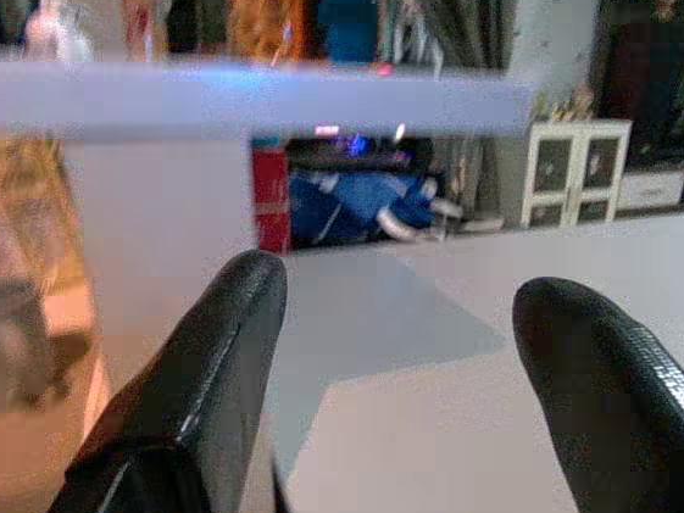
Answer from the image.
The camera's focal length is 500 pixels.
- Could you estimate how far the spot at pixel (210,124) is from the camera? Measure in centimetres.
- About 26.2 cm.
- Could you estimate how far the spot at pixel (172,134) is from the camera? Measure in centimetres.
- About 25.9 cm.
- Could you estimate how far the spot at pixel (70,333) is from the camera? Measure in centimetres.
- About 47.7 cm.
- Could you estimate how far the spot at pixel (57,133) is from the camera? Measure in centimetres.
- About 24.2 cm.
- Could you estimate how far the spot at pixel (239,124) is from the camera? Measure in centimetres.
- About 26.7 cm.
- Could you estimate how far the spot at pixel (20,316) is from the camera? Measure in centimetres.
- About 35.9 cm.
